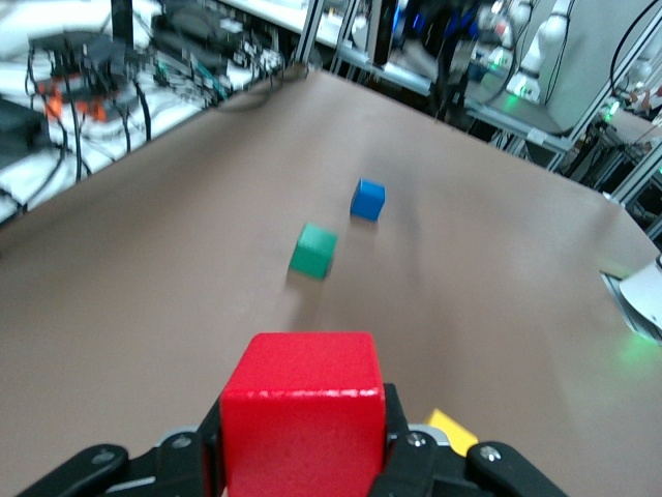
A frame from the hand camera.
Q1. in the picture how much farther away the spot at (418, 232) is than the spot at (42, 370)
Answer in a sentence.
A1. It's 41.3 centimeters farther away.

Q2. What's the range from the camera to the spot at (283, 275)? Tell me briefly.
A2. Estimated at 54.5 centimeters.

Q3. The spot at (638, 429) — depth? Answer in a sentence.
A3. It's 55.2 centimeters away.

